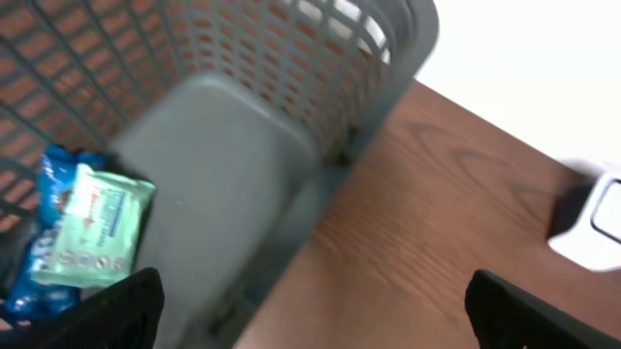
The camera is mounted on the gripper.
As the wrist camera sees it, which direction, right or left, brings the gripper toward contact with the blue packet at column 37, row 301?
left
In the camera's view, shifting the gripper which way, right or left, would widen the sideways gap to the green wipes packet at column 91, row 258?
right
